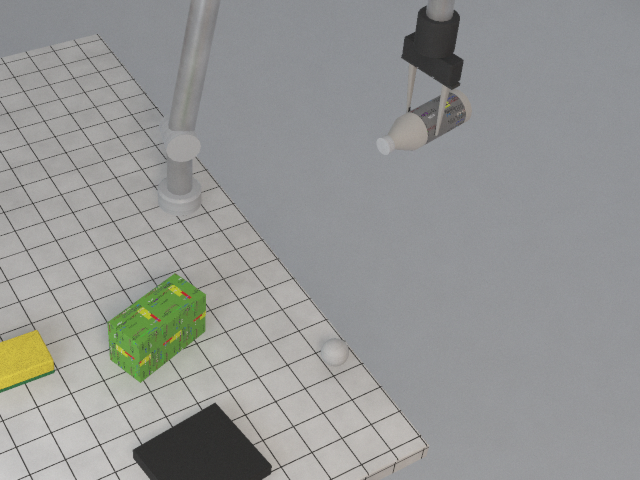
### Does point x=501, y=439 appear deeper in the image than the box near x=157, y=327?
yes

### Report the point-to-point distance between the ball near x=335, y=352 and point x=462, y=83.
approximately 2.24 m

### need distance the bottle near x=425, y=123 to point x=167, y=206
approximately 0.44 m

### I'm trying to tell which is farther from the camera, the bottle near x=425, y=123 or point x=227, y=470.
the bottle near x=425, y=123

### How far from the camera would you say the ball near x=335, y=352 is?
approximately 1.51 m

### Depth estimate for point x=182, y=462, please.
approximately 1.37 m

